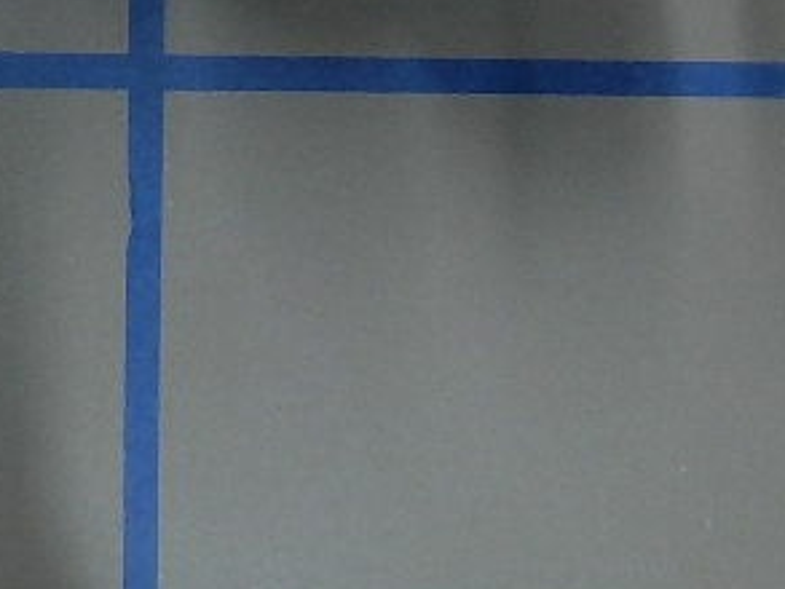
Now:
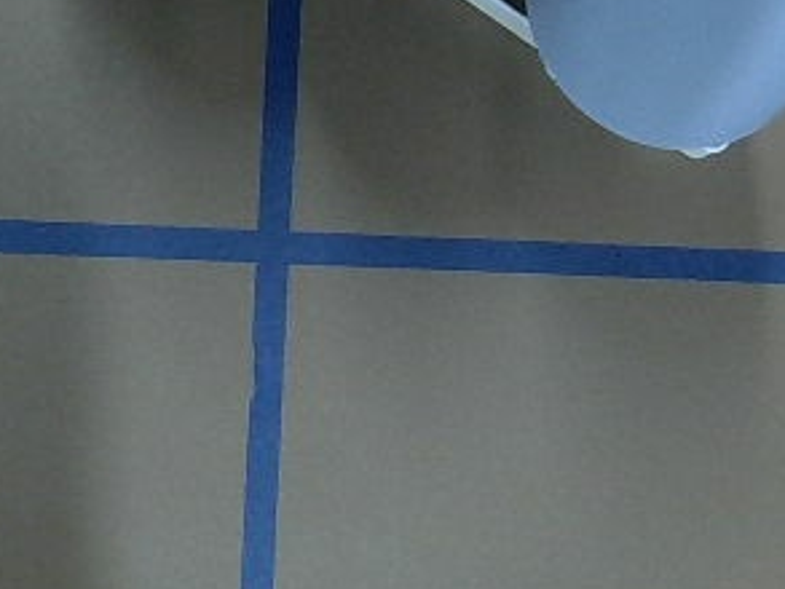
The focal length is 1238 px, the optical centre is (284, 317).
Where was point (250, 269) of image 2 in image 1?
[123, 96]
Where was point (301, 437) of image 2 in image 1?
[183, 275]
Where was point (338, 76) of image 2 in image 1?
out of view
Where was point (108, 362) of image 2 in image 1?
out of view
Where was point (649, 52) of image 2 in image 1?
out of view
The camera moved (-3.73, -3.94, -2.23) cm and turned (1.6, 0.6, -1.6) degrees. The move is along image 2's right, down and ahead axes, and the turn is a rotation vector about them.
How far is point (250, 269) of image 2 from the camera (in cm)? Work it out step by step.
Same point in image 1: (123, 96)
Lens distortion: small
Without the rotation = (123, 96) rotated by (-1.6, -0.6, 1.6) degrees = (116, 127)
Shift in y = 127 - 269 = -142 px
Pixels from centre = 127 - 317 = -190 px
Depth = (focal length · move down - pixels from centre · move ahead) / shift = (1238 · (-3.94) - (-190) · (-2.23)) / (-142) = (-4877.72 - 423.7) / (-142) = -5301.42 / (-142) = 37.3 cm
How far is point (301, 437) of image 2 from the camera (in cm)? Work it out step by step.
Same point in image 1: (183, 275)
Lens distortion: small
Without the rotation = (183, 275) rotated by (-1.6, -0.6, 1.6) degrees = (171, 307)
Shift in x = 171 - 301 = -130 px
Pixels from centre = 171 - 284 = -113 px
Depth = (focal length · move right - pixels from centre · move ahead) / shift = (1238 · (-3.73) - (-113) · (-2.23)) / (-130) = (-4617.74 - 251.99) / (-130) = -4869.73 / (-130) = 37.5 cm
